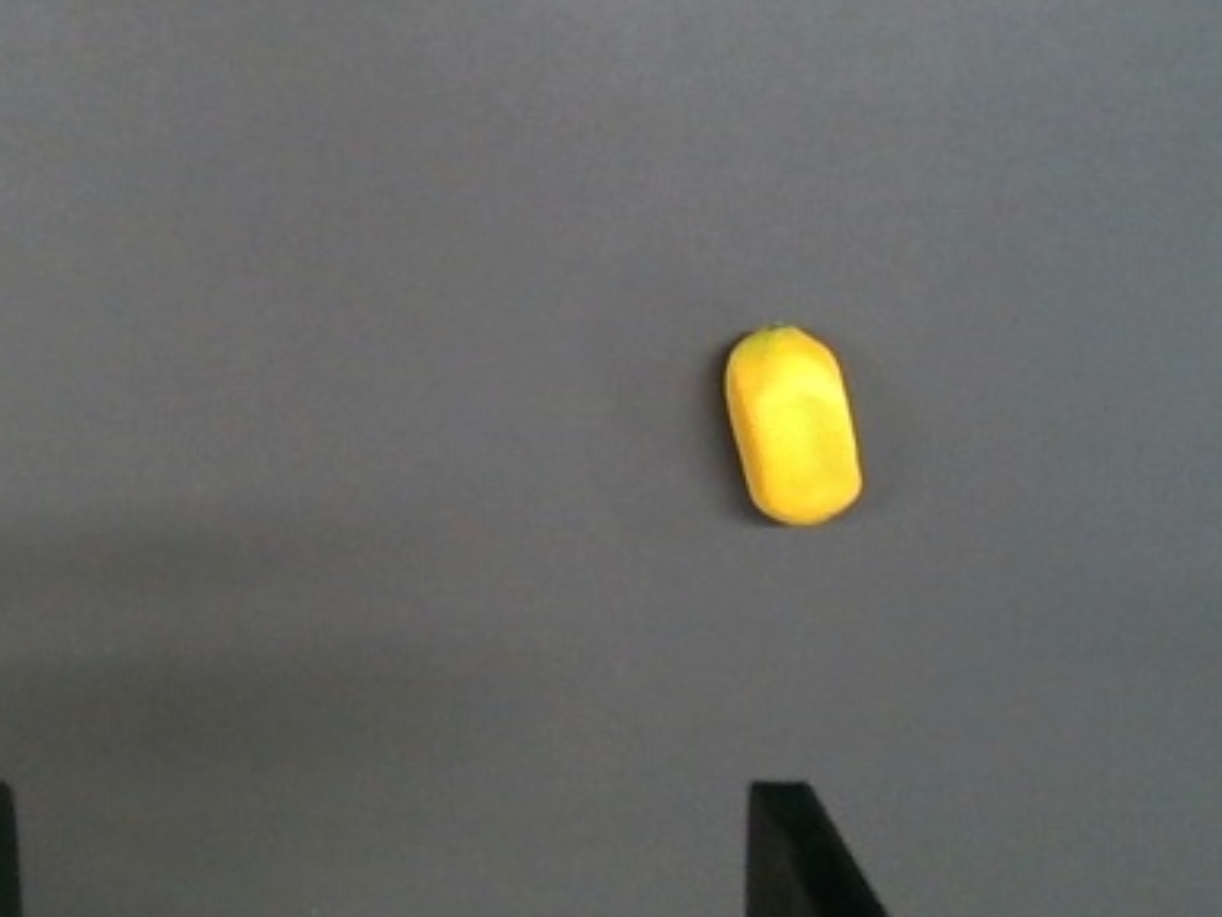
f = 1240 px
Where in the image can you see a lemon?
Answer: <792, 426>
